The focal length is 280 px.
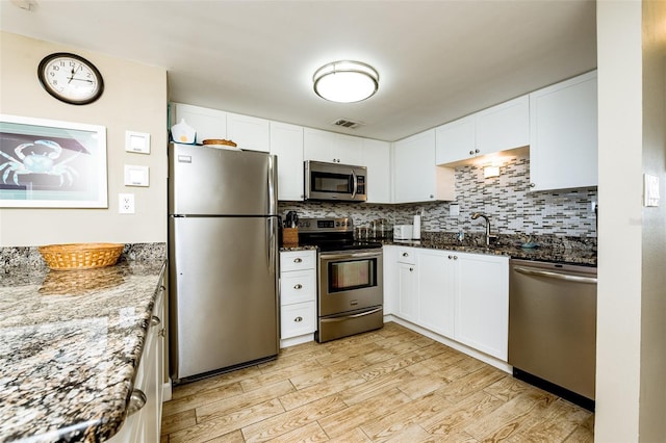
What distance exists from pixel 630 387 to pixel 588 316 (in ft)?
1.78

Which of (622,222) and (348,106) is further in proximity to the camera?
(348,106)

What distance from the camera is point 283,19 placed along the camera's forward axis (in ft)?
4.62

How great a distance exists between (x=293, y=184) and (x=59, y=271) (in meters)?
1.91

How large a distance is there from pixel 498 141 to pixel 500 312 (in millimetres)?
1407

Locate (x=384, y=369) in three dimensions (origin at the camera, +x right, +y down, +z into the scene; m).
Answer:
(0.39, 1.13, 2.10)

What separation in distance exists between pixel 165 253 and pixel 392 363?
73.6 inches

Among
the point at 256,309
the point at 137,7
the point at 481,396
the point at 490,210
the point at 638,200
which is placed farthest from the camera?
the point at 490,210

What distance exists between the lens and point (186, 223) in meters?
1.92

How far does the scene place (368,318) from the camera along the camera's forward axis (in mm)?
2807

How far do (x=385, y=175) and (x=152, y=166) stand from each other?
8.28ft

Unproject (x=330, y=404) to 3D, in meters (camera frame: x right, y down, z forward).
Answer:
(-0.02, 1.14, 1.72)

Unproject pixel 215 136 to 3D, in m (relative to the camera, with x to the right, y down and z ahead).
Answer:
(-1.07, -0.77, 2.51)

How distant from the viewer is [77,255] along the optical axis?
4.38 ft

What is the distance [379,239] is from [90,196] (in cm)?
286

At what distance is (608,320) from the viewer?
3.90ft

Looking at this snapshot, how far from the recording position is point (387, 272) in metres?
3.01

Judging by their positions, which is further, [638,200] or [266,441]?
[266,441]

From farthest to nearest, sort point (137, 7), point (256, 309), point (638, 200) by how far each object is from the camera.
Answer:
1. point (256, 309)
2. point (137, 7)
3. point (638, 200)

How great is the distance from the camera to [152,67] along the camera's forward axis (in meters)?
1.83

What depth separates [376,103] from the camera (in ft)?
7.85

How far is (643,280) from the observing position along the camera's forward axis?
112cm

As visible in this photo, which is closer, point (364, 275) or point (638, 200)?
point (638, 200)
